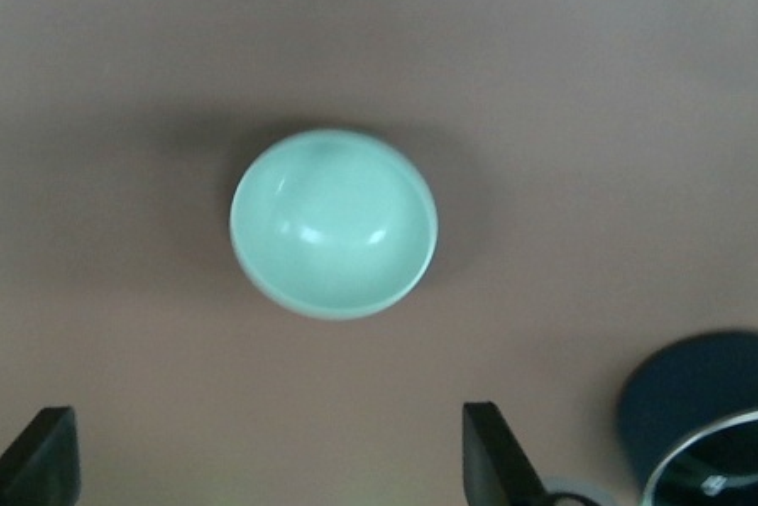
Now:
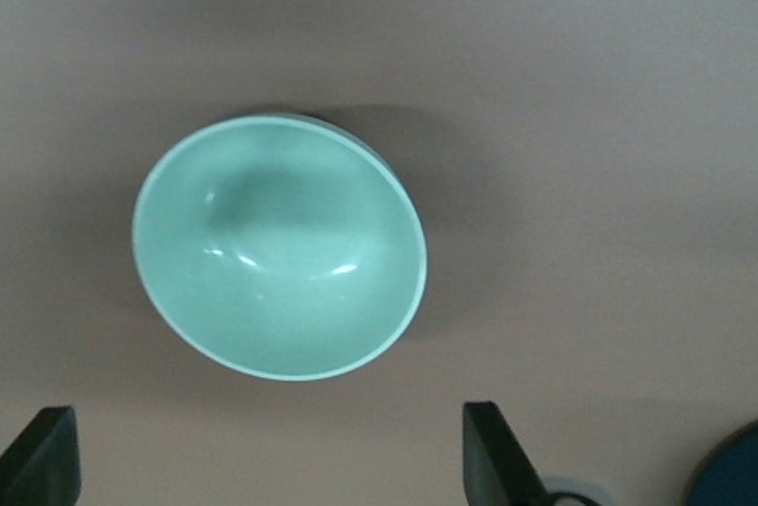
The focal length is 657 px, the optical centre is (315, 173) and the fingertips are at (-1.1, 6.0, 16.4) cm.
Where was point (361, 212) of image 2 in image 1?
[388, 199]
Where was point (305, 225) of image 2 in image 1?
[347, 208]
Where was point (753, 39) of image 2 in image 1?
[659, 79]
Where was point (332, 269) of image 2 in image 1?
[366, 240]
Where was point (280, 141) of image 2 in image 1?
[334, 149]
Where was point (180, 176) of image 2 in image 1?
[263, 174]
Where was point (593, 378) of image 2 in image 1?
[551, 316]
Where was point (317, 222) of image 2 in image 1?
[356, 206]
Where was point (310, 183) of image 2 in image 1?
[353, 178]
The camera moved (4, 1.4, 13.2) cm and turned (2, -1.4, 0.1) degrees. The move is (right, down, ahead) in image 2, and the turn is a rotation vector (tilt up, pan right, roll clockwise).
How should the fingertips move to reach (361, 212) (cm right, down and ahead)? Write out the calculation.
Match in image 1: (388, 199)
Lens distortion: small
Without the rotation = (388, 199) rotated by (-2, 1.4, -0.1) degrees = (405, 222)
Shift in x = 405 - 361 = 44 px
Pixels from centre = 405 - 315 = 90 px
Depth = (focal length * move right - pixels from centre * move ahead) / shift = (657 * 4 - 90 * 13.2) / 44 = (2628 - 1188) / 44 = 1440 / 44 = 32.7 cm
Right of the camera = (x - centre x) * depth / focal length = (361 - 315) * 32.7 / 657 = 2.3 cm
Down from the camera = (y - centre y) * depth / focal length = (212 - 173) * 32.7 / 657 = 1.9 cm
From the fingertips = (right, down, depth) - fingertips = (2.3, 1.9, 32.7) - (-1.1, 6.0, 16.4) = (3.4, -4.1, 16.3) cm
Between the fingers? no
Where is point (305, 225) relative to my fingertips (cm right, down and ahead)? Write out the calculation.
Match in image 1: (347, 208)
Lens distortion: small
Without the rotation = (347, 208) rotated by (-2, 1.4, -0.1) degrees = (363, 231)
Shift in x = 363 - 305 = 58 px
Pixels from centre = 363 - 315 = 48 px
Depth = (focal length * move right - pixels from centre * move ahead) / shift = (657 * 4 - 48 * 13.2) / 58 = (2628 - 633.6) / 58 = 1994.4 / 58 = 34.4 cm
Right of the camera = (x - centre x) * depth / focal length = (305 - 315) * 34.4 / 657 = -0.5 cm
Down from the camera = (y - centre y) * depth / focal length = (225 - 173) * 34.4 / 657 = 2.7 cm
From the fingertips = (right, down, depth) - fingertips = (-0.5, 2.7, 34.4) - (-1.1, 6.0, 16.4) = (0.6, -3.3, 18.0) cm
Between the fingers? no
